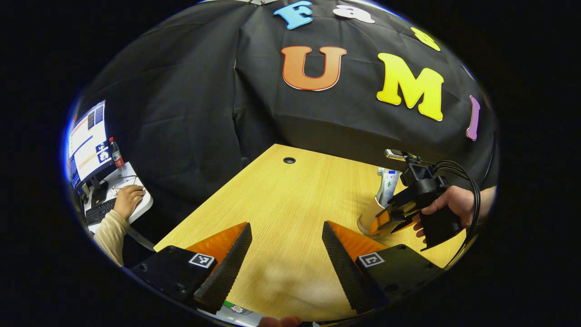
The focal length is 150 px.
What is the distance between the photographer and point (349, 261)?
7.4 cm

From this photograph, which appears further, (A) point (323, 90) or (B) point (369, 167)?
(B) point (369, 167)

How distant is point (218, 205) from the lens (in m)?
0.337

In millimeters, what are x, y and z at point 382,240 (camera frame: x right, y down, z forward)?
(237, 208, 268)

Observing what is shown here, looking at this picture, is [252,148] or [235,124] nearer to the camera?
[235,124]

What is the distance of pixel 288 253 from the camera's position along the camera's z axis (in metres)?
0.250

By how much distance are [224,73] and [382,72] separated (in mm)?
690

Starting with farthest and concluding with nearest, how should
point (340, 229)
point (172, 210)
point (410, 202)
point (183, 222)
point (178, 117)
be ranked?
point (172, 210) → point (178, 117) → point (183, 222) → point (410, 202) → point (340, 229)

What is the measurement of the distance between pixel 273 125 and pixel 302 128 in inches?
5.47

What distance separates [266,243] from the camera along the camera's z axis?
26.7 centimetres

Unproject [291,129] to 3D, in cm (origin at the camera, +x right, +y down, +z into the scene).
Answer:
(0.9, -20.1, 63.3)

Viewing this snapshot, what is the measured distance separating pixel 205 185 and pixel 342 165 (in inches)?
26.98

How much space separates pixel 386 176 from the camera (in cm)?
27.2

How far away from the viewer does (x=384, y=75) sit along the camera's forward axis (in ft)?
1.219

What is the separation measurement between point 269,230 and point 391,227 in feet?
0.864

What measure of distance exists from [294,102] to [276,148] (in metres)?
0.251

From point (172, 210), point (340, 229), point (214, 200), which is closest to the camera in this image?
point (340, 229)

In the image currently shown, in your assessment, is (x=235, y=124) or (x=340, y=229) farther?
(x=235, y=124)

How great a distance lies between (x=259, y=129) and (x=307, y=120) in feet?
0.844

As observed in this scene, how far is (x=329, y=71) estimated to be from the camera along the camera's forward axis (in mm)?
451

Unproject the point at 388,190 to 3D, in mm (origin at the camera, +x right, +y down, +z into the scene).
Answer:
(225, 58, 270)

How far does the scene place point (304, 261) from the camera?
23.6 centimetres

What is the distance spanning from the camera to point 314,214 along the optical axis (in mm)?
351
